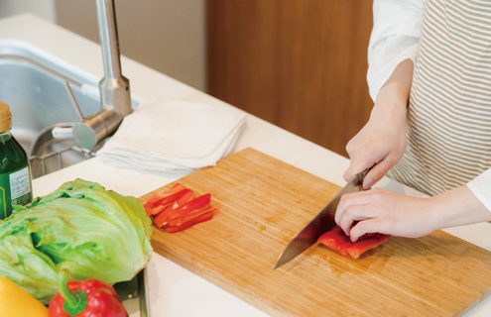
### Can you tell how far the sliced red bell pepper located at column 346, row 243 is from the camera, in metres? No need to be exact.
Approximately 1.23 m

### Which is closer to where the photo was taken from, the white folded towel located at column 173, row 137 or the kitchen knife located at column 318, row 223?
The kitchen knife

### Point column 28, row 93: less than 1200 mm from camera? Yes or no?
No

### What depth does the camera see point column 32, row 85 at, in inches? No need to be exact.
Approximately 70 in

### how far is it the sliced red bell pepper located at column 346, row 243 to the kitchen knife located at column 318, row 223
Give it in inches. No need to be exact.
Approximately 2 in

